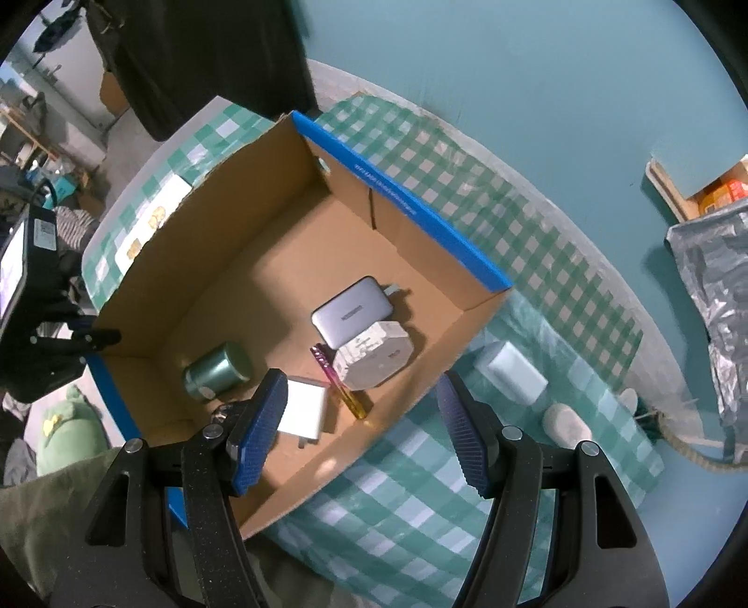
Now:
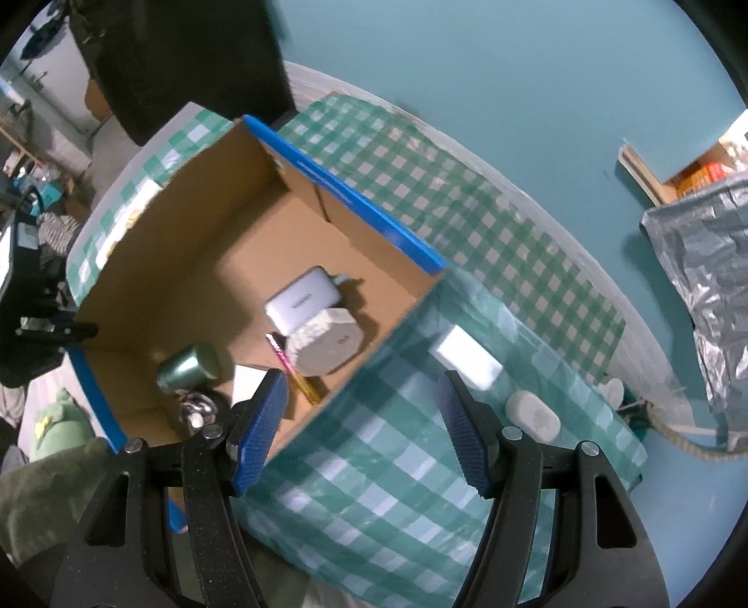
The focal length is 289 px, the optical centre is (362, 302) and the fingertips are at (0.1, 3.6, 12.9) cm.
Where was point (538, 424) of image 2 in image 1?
[572, 436]
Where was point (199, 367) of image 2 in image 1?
[231, 368]
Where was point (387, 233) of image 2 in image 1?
[452, 247]
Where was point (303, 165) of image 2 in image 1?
[360, 169]
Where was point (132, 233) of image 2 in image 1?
[161, 233]
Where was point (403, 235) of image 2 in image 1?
[470, 250]
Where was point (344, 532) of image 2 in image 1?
[378, 543]
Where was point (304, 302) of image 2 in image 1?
[354, 314]
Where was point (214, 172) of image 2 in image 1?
[255, 171]
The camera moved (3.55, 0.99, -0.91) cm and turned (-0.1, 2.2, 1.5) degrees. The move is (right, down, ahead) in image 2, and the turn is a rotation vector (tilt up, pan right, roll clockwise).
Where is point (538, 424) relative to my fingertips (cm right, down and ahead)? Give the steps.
In image 1: (572, 436)
Lens distortion: too large to triangulate
Depth ≈ 23.5 cm
Right of the camera ≈ 18.0 cm
Down from the camera ≈ 12.4 cm
Offset = (right, down, depth) − fingertips = (18.0, 12.4, 23.5) − (0.1, 3.6, 12.9) = (17.9, 8.8, 10.6) cm
Would the fingertips close on that exact spot? no
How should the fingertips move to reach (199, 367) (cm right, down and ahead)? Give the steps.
In image 1: (231, 368)
Lens distortion: too large to triangulate
Depth ≈ 24.0 cm
Right of the camera ≈ -15.5 cm
Down from the camera ≈ 6.2 cm
Offset = (right, down, depth) − fingertips = (-15.5, 6.2, 24.0) − (0.1, 3.6, 12.9) = (-15.6, 2.6, 11.1) cm
Would the fingertips close on that exact spot? no
